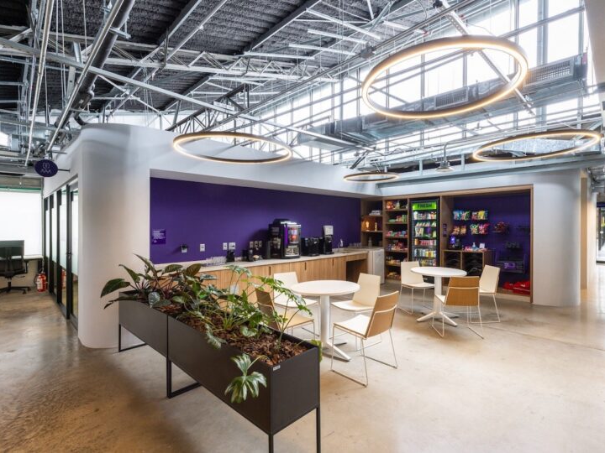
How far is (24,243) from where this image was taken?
336 inches

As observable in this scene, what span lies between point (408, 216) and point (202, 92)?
19.4 feet

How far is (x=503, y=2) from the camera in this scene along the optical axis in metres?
4.58

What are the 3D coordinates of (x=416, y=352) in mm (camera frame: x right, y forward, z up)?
(1509, 4036, -1671)

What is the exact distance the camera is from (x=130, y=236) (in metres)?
4.50

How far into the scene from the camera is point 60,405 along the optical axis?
3.02 m

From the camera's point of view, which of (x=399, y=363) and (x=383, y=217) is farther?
(x=383, y=217)

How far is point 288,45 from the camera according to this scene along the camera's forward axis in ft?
14.4

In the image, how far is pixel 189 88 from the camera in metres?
5.86

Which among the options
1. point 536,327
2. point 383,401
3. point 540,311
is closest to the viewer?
point 383,401

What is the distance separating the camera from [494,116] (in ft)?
14.0

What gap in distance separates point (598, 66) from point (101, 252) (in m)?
5.92

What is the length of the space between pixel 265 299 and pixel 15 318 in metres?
5.23

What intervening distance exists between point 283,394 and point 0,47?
4454 mm

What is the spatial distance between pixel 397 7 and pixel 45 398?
5.78 metres

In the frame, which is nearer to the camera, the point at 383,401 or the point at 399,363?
the point at 383,401

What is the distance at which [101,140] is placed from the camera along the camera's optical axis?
4.33 metres

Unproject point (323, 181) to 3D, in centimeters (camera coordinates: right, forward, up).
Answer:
(50, 730, 106)

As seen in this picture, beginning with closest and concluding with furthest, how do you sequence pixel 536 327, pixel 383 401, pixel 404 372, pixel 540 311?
pixel 383 401 → pixel 404 372 → pixel 536 327 → pixel 540 311

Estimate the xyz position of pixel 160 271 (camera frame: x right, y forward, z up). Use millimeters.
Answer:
(-1828, 4067, -584)

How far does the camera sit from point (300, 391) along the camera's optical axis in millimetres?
2103

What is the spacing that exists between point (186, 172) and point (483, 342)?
529 cm
